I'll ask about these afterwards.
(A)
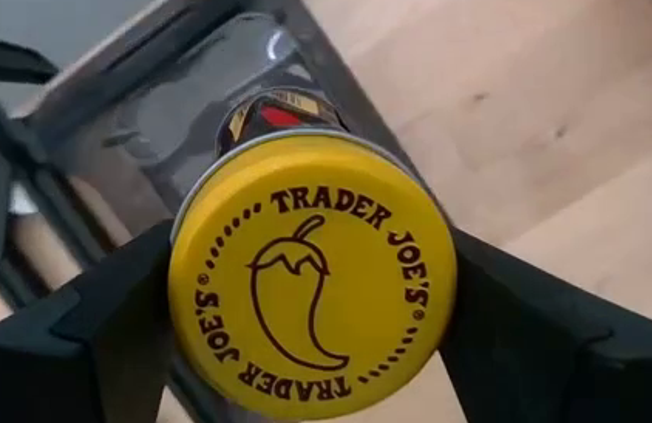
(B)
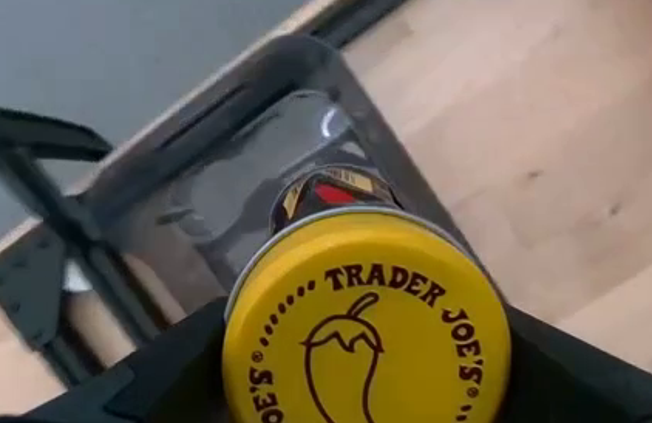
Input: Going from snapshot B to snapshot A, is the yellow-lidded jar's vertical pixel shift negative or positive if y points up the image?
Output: positive
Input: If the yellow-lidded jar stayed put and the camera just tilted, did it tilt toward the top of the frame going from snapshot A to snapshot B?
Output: yes
